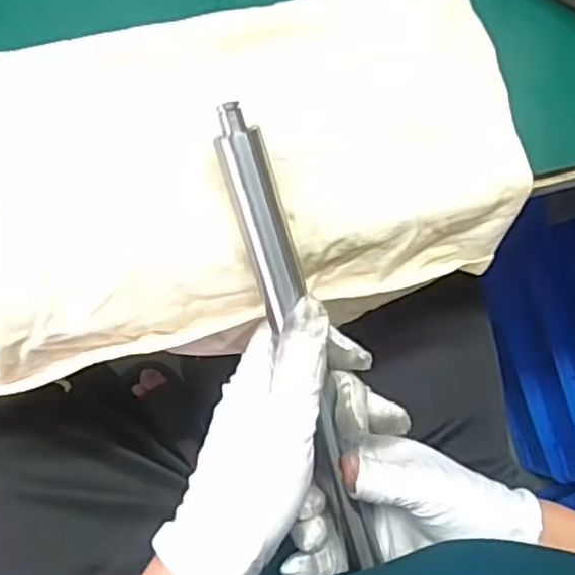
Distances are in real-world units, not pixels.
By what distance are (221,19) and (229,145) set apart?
6.6 centimetres

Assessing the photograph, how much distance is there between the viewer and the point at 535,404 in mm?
951

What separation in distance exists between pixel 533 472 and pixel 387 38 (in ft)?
2.92

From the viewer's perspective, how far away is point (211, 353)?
363mm

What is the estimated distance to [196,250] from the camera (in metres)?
0.29

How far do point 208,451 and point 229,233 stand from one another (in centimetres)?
9.6

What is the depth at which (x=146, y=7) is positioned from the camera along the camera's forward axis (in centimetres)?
31.3

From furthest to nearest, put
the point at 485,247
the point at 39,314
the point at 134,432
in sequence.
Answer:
the point at 134,432, the point at 485,247, the point at 39,314

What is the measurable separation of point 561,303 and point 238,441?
65.8 cm

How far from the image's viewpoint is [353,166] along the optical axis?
30.0 centimetres

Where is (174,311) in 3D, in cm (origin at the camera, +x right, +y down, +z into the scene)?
(-4.9, 1.2, 30.2)

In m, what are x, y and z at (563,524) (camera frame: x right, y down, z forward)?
(0.141, 0.123, 0.347)

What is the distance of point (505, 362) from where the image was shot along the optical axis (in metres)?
0.98

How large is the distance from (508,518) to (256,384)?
0.15 meters

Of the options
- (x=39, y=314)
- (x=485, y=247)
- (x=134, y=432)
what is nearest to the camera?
(x=39, y=314)

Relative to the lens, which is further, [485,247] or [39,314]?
[485,247]

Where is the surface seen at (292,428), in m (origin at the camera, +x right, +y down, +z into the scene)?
(0.002, 0.061, 0.287)

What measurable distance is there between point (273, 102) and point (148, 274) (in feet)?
0.29

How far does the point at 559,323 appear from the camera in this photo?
2.824 feet

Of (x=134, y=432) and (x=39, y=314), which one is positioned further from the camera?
(x=134, y=432)

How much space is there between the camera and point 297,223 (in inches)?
11.80

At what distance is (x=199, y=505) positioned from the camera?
293 millimetres
